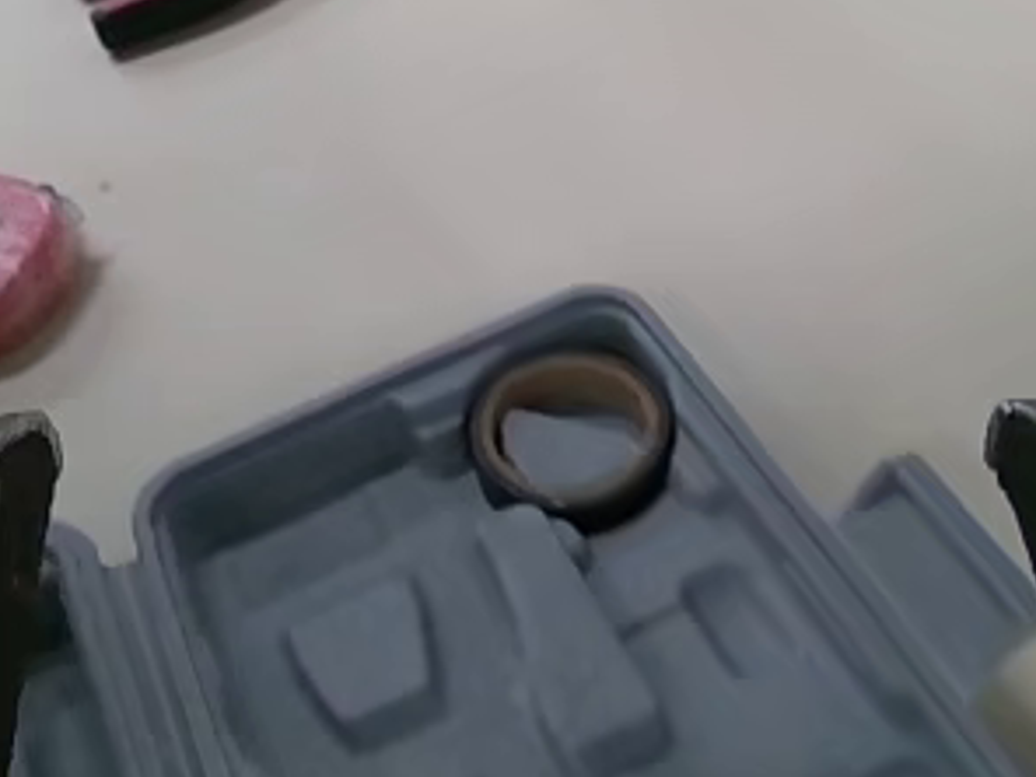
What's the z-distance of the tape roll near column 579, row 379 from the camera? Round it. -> About 12 inches.
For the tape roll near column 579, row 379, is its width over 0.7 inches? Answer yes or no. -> yes
